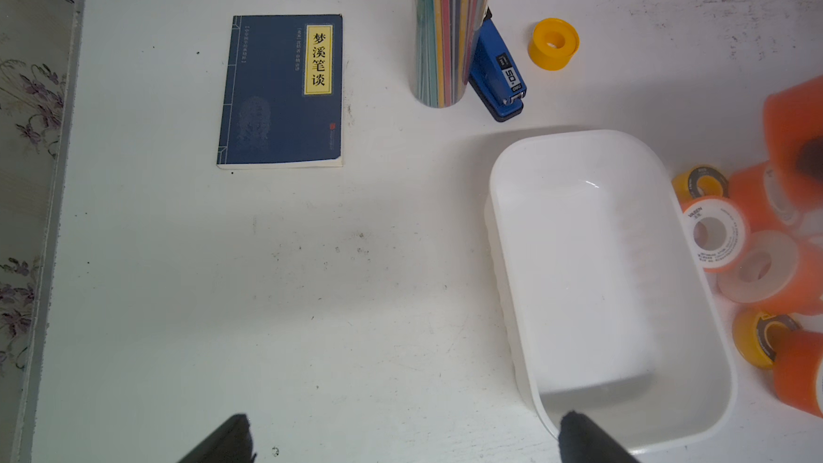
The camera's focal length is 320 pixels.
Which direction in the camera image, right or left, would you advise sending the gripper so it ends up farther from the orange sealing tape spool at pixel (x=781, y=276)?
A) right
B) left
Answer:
B
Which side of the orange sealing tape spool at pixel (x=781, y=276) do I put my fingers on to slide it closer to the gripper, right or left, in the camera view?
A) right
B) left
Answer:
A
